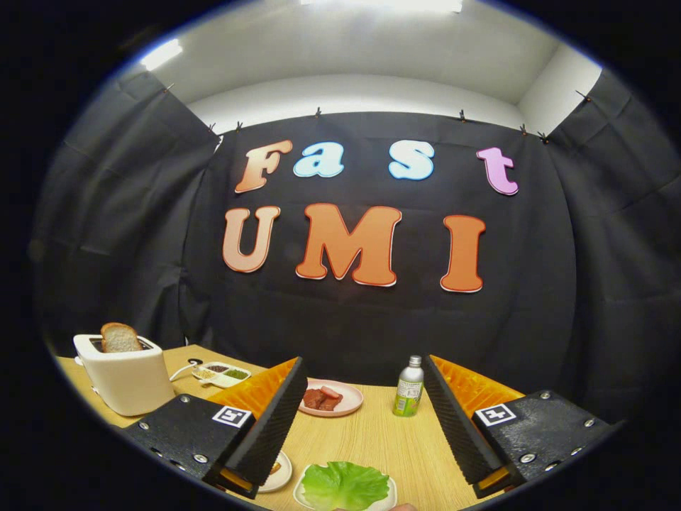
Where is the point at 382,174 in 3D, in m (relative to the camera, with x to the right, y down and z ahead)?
(0.168, -0.392, 0.910)

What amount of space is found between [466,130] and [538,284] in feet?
3.04

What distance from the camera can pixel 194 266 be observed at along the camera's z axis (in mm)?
1037

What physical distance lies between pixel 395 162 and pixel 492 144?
559 millimetres

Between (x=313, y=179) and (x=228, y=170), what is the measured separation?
0.59m

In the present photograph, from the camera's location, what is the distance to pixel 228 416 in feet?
0.19

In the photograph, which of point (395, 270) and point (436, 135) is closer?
point (395, 270)

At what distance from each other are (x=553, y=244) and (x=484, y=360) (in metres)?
0.64

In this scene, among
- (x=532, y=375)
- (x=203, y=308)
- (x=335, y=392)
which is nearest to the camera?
(x=335, y=392)

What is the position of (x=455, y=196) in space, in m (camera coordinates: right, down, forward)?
(0.451, -0.279, 0.825)

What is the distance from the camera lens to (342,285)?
2.742 feet

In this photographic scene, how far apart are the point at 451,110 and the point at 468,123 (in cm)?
34.4

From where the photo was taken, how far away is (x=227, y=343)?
0.94 metres

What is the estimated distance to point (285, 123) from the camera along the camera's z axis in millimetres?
1150

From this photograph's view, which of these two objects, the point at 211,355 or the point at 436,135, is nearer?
the point at 211,355

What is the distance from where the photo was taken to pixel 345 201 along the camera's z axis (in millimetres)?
912

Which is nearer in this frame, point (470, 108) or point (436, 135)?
point (436, 135)

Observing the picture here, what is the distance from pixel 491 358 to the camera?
0.66 meters

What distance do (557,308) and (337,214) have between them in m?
1.03

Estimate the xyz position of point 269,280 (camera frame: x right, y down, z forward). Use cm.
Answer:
(-29.1, 11.5, 91.9)

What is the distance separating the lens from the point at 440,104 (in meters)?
1.15

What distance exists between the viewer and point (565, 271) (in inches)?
25.19

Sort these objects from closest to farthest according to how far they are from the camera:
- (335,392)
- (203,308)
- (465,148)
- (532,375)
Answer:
(335,392)
(532,375)
(465,148)
(203,308)
